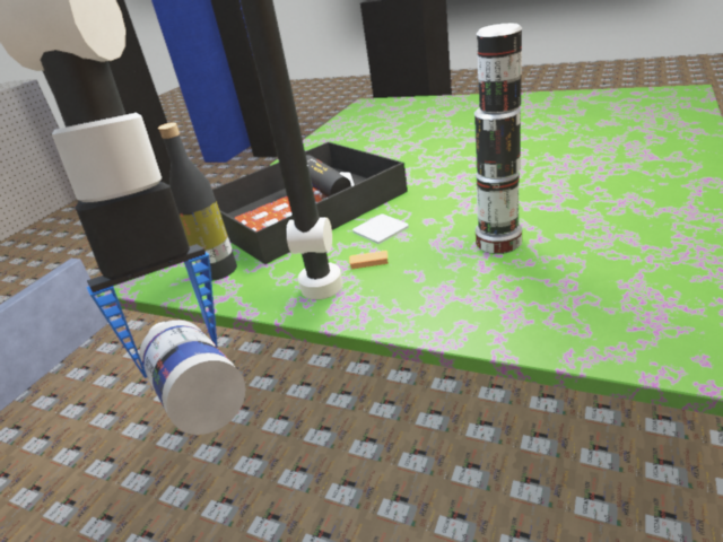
From the camera's point of view, which is nearer: the bottle seen at (191,377) or the block seen at (368,260)? The bottle is closer to the camera.
the surface at (303,419) or the can seen at (499,68) nearer to camera The can seen at (499,68), by the look of it.
depth from camera for the surface at (586,416) Estimated at 149.7 cm.
Which is nearer to the camera, would you say: the surface at (209,422) or the surface at (719,281)? Going with the surface at (209,422).
Based on this photo, what's the distance between the block seen at (368,260) and the can seen at (499,68)? The distance is about 39.7 cm.
distance camera the surface at (677,394) It's roughly 64.6 cm from the lens.
What's the range from the camera to the surface at (409,430)? Its depth is about 155.0 cm.
What distance is there between the bottle seen at (191,377) and the surface at (586,416)? 137.5 cm
